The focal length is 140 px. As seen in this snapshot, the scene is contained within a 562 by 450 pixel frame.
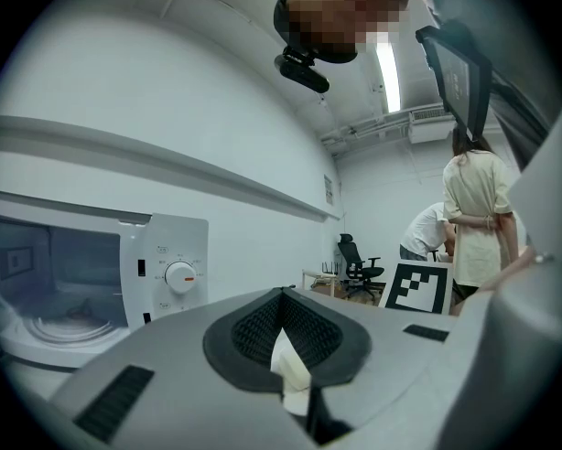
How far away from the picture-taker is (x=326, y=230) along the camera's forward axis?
93.38 inches

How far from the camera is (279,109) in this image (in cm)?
139.7

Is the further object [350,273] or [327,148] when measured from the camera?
[327,148]

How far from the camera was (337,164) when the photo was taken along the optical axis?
2.90 m

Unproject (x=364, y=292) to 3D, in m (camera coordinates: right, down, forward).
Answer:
(1.422, 1.149, 2.011)

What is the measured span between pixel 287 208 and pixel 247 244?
2.268 ft

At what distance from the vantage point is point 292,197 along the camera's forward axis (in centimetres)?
143.8

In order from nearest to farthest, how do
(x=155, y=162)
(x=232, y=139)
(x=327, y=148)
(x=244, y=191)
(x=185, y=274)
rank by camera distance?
(x=185, y=274), (x=155, y=162), (x=232, y=139), (x=244, y=191), (x=327, y=148)

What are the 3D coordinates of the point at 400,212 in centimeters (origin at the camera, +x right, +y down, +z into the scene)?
(221.4, -21.8, 208.9)

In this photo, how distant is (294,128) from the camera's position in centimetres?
161.6

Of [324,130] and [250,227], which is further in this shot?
[324,130]

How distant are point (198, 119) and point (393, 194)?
3067 millimetres

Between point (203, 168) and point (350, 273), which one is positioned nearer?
point (203, 168)

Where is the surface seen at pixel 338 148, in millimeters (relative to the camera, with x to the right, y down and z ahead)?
(1221, -1621, 2578)

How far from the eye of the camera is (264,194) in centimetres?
130.7

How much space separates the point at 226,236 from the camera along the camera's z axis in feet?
3.20

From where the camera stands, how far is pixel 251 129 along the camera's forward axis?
103.8 cm

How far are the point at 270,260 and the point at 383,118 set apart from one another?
2.96m

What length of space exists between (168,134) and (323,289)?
1.82 metres

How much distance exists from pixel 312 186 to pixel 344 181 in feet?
4.64

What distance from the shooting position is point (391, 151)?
2.15m

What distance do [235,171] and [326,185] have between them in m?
1.81

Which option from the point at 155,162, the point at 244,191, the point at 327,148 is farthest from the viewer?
the point at 327,148
